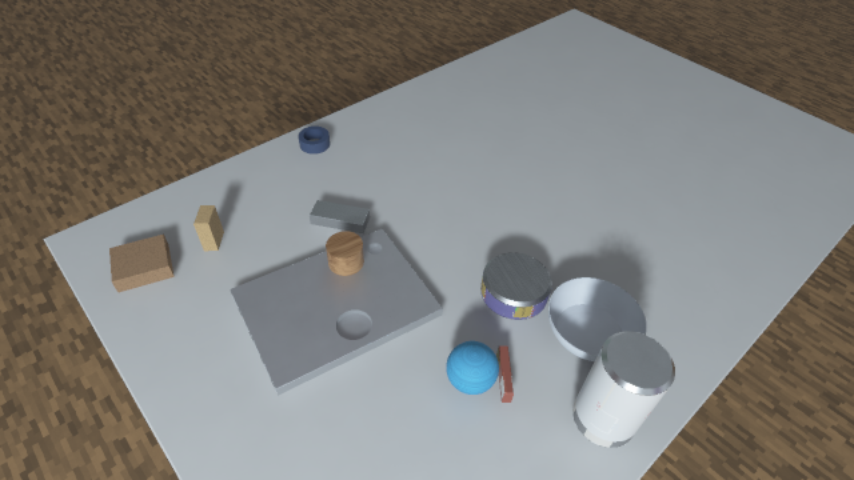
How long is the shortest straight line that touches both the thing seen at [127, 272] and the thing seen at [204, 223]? 41 millimetres.
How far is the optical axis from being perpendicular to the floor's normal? 47 deg.
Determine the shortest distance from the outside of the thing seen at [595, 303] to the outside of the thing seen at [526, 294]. 6 millimetres.
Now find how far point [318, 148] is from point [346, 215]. 168 millimetres.
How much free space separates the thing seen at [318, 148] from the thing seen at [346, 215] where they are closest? 127 millimetres.
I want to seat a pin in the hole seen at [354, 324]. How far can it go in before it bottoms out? 7 millimetres.
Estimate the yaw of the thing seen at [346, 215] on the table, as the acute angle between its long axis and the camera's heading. 80 deg.
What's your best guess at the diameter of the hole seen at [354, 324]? 42 millimetres.
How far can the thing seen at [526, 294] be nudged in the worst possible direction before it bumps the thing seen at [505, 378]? 49 millimetres.
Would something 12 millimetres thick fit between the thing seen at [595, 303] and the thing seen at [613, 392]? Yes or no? Yes.
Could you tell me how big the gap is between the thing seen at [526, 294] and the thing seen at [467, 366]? 67 millimetres.
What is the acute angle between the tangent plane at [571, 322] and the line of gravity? 90 deg.
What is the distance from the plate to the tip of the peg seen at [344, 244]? 34 millimetres.
